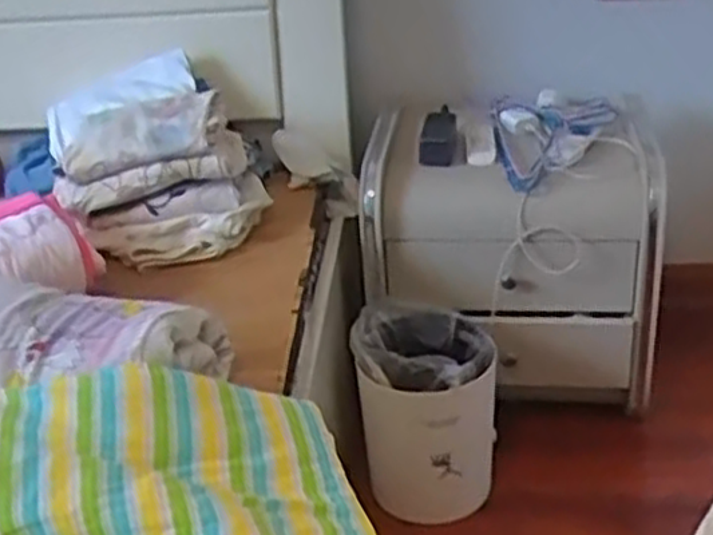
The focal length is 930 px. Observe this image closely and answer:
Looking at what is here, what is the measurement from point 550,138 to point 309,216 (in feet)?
1.456

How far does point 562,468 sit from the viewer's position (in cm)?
153.4

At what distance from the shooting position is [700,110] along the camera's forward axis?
1799mm

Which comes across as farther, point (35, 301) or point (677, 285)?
point (677, 285)

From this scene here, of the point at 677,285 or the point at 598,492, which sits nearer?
the point at 598,492

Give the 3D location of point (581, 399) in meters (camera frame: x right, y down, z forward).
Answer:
(0.400, 0.235, 1.655)

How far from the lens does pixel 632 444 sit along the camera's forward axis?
5.220 feet

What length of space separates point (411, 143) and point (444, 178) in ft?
0.323

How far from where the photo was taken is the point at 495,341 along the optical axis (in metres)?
1.454

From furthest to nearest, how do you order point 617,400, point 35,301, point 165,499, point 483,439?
1. point 617,400
2. point 483,439
3. point 35,301
4. point 165,499

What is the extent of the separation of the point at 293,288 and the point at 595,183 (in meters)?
0.525

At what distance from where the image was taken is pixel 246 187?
5.015ft

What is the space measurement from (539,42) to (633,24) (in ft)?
0.602

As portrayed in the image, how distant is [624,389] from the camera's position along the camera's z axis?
1604mm

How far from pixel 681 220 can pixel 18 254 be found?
125.8 cm

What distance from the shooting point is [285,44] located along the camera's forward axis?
169.0cm

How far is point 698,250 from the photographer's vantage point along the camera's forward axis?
190.7 cm

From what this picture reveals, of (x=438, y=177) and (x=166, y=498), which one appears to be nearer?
(x=166, y=498)

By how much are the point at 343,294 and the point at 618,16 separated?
826 mm

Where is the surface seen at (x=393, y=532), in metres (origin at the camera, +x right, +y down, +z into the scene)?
(0.059, 0.420, 1.471)

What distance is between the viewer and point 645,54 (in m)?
1.797

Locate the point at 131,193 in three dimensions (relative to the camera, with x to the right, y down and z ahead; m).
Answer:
(-0.350, -0.116, 1.452)

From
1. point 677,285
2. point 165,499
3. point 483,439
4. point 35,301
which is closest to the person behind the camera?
point 165,499
